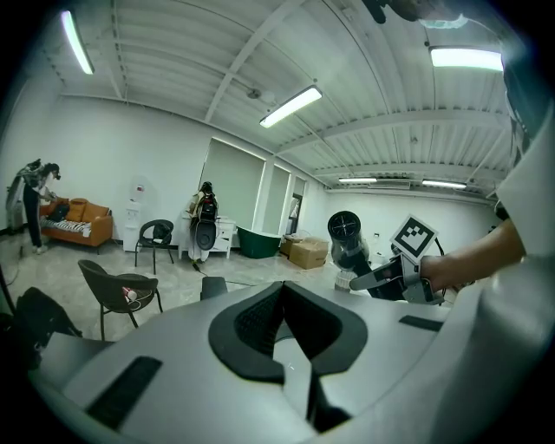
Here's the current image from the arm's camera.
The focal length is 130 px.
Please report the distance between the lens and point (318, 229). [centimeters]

529.2 centimeters

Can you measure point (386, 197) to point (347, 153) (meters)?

2.357 meters

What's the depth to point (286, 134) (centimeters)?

259.2 centimeters

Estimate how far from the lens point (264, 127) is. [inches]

96.3 inches

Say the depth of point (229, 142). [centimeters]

269.5 centimeters

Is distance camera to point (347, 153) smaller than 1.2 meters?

Nope

